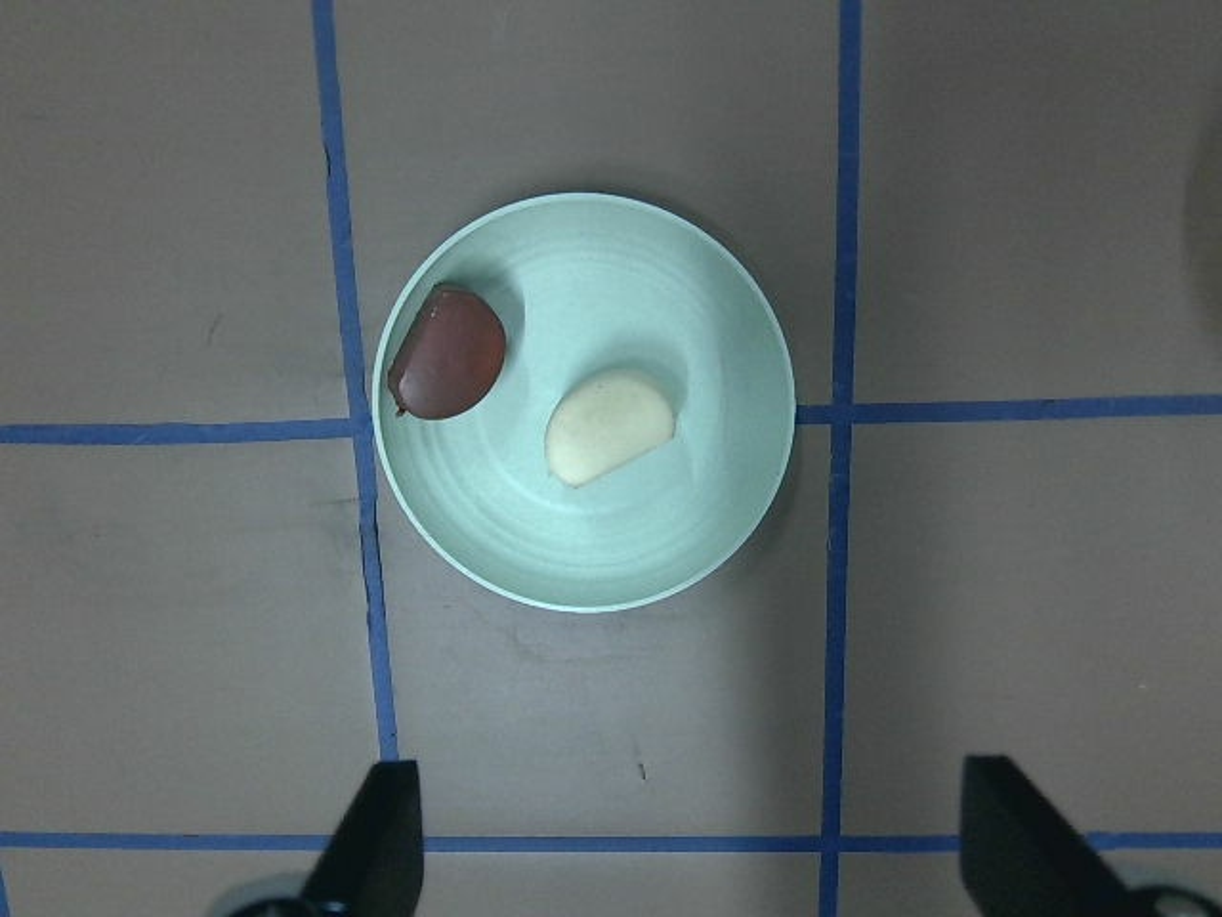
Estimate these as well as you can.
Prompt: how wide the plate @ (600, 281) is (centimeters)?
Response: 19.7

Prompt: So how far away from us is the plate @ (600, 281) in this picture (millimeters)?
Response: 424

